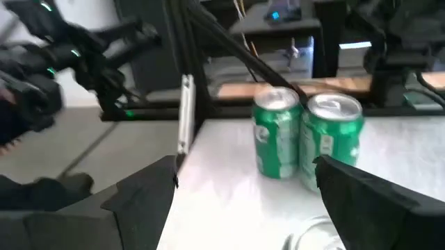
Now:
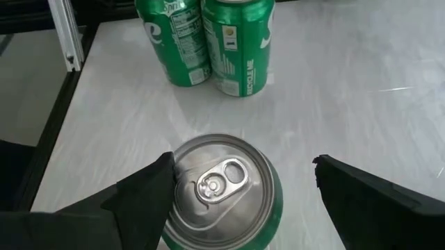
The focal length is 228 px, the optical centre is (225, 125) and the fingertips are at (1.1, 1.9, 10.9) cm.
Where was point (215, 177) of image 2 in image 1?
out of view
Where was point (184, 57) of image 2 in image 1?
[280, 154]
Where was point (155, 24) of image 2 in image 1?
[264, 127]
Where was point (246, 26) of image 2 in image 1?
[341, 137]
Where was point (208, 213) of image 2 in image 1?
out of view
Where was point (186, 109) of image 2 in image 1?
[274, 198]
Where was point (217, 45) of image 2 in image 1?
[313, 148]
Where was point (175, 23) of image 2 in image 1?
[280, 129]
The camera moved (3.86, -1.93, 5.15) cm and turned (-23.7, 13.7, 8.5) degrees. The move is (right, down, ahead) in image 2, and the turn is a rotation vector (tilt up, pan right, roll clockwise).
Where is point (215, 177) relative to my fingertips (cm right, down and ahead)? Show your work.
Match in image 1: out of view, so can't triangulate
Depth ~ 9.6 cm
Right of the camera = (x - centre x) * depth / focal length = (215 - 225) * 9.6 / 228 = -0.4 cm
Down from the camera = (y - centre y) * depth / focal length = (177 - 125) * 9.6 / 228 = 2.2 cm
Offset = (right, down, depth) - fingertips = (-0.4, 2.2, 9.6) - (1.1, 1.9, 10.9) = (-1.5, 0.3, -1.3) cm
Between the fingers? yes
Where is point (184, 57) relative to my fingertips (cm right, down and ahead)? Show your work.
Match in image 1: (280, 154)
Lens distortion: small
With the camera's turn undone = (280, 154) rotated by (23.7, -13.7, -8.5) degrees = (221, 54)
Parallax in x = 221 - 184 = 37 px
Pixels from centre = 221 - 225 = -4 px
Depth = (focal length * move right - pixels from centre * move ahead) / parallax = (228 * 3.86 - (-4) * 5.15) / 37 = (880.08 - (-20.6)) / 37 = 900.68 / 37 = 24.3 cm
Right of the camera = (x - centre x) * depth / focal length = (184 - 225) * 24.3 / 228 = -4.4 cm
Down from the camera = (y - centre y) * depth / focal length = (57 - 125) * 24.3 / 228 = -7.2 cm
Offset = (right, down, depth) - fingertips = (-4.4, -7.2, 24.3) - (1.1, 1.9, 10.9) = (-5.5, -9.1, 13.4) cm
Between the fingers? no
